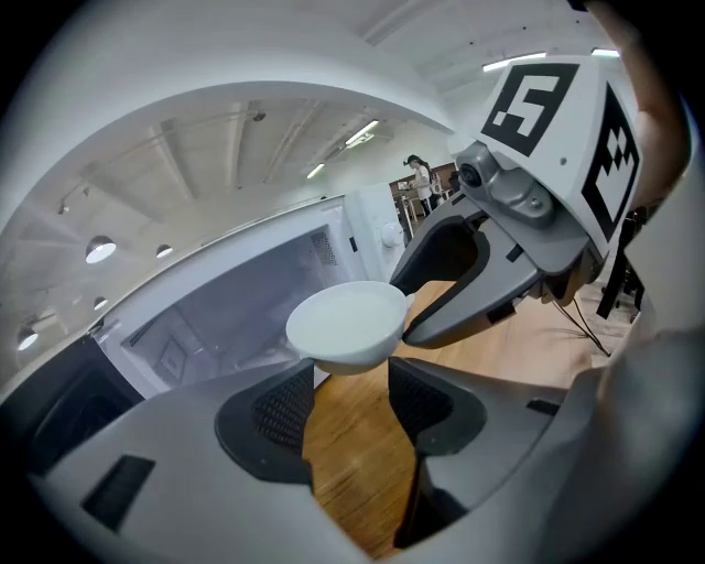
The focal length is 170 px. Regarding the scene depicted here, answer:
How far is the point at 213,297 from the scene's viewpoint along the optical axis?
32.8cm

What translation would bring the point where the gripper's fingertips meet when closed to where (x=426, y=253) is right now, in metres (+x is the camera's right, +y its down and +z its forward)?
(0.060, -0.078, 0.032)

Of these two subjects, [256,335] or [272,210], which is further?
[272,210]

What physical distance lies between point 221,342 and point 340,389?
1.082ft

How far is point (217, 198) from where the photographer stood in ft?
11.93

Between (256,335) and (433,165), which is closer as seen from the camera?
(256,335)

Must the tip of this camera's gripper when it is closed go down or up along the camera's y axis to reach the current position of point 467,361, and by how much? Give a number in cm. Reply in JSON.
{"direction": "down", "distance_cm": 6.4}

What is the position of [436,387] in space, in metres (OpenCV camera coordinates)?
(0.034, 0.043, 0.056)

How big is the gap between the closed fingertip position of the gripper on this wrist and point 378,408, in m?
0.14

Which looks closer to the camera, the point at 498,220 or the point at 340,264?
the point at 498,220

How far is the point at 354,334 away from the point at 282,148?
4821 millimetres

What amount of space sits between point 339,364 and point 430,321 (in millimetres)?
63

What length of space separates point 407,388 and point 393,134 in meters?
5.48

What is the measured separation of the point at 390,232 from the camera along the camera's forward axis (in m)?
0.25

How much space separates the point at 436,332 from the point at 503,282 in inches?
1.87

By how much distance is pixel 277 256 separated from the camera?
42.5 centimetres

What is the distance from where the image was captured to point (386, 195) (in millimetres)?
247

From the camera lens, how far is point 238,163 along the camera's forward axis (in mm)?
3050

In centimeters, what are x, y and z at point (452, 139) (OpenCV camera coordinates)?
(247.4, -349.7, 299.7)

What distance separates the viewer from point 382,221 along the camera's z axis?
0.810 feet

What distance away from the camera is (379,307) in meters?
0.12

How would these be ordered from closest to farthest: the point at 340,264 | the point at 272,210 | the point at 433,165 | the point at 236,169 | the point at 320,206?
the point at 320,206 < the point at 340,264 < the point at 236,169 < the point at 433,165 < the point at 272,210

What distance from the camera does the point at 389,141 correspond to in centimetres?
375.0

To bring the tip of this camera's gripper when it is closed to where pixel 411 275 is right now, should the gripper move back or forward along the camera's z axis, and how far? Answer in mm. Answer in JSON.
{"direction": "forward", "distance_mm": 42}

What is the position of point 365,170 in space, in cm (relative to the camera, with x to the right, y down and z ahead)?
(39.2, -328.6, 440.9)

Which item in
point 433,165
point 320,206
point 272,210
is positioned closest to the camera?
point 320,206

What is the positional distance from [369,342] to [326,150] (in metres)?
5.28
